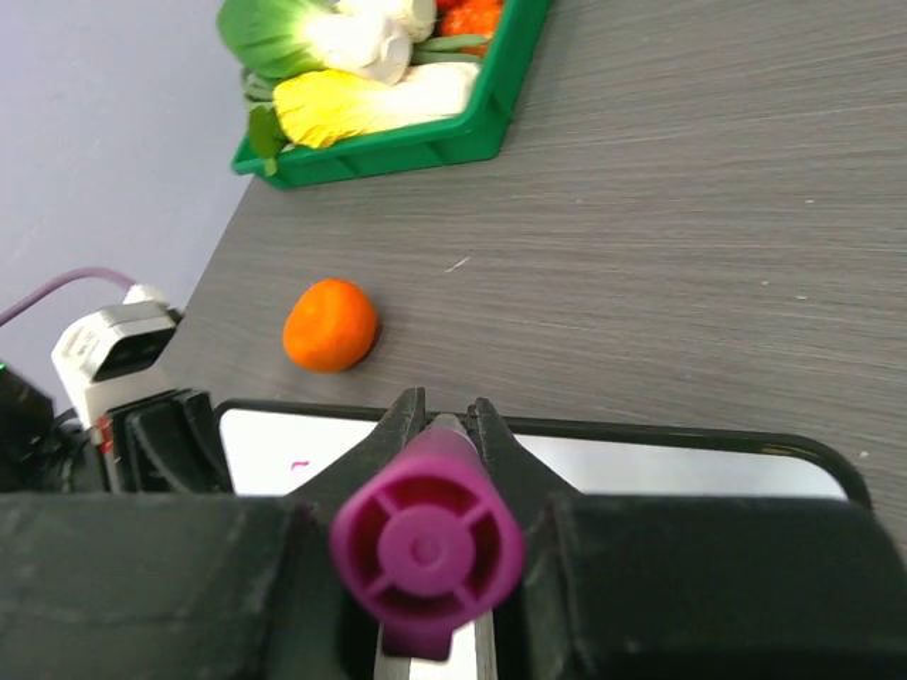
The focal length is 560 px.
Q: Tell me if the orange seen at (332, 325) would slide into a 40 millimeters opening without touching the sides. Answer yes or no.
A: No
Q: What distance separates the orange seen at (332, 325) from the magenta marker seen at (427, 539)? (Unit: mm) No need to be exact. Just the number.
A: 407
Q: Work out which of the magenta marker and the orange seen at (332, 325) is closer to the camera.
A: magenta marker
